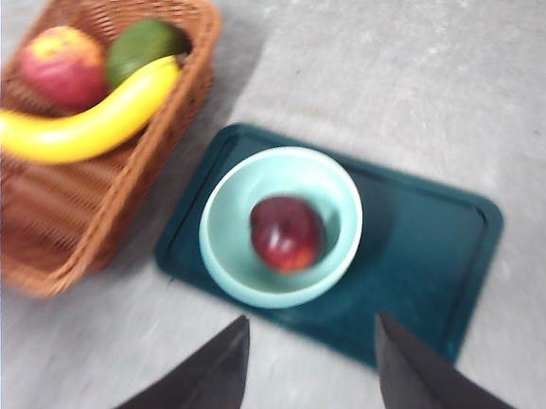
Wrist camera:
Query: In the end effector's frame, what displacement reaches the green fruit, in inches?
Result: left 5.8, up 3.3 and forward 12.0
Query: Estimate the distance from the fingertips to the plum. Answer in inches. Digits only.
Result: 7.4
